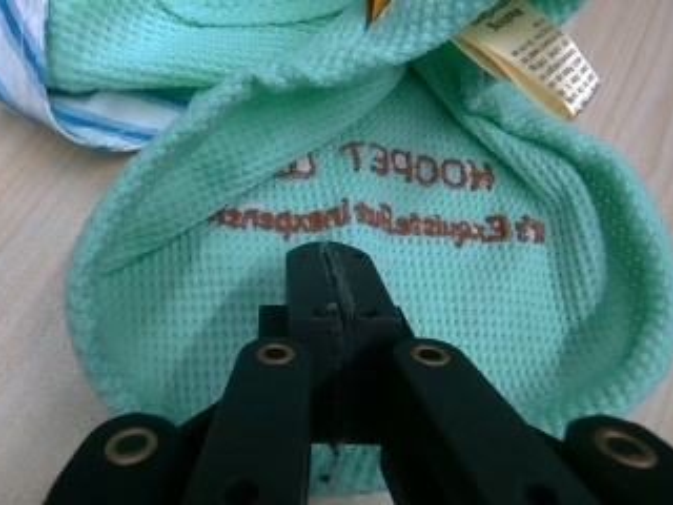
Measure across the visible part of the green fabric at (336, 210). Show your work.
Physical size: about 12.5 cm
Opposite edges: (100, 203), (659, 221)
Size in the image = sqrt((659 - 100)^2 + (221 - 203)^2) = 559 px
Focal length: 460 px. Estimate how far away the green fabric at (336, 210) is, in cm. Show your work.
Distance = focal length * physical size / size in the image = 460 * 12.5 / 559 = 10.3 cm
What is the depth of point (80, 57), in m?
0.096
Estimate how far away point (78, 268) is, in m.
0.090
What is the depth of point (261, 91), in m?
0.095
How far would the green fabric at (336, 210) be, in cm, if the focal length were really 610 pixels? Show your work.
Distance = focal length * physical size / size in the image = 610 * 12.5 / 559 = 13.6 cm
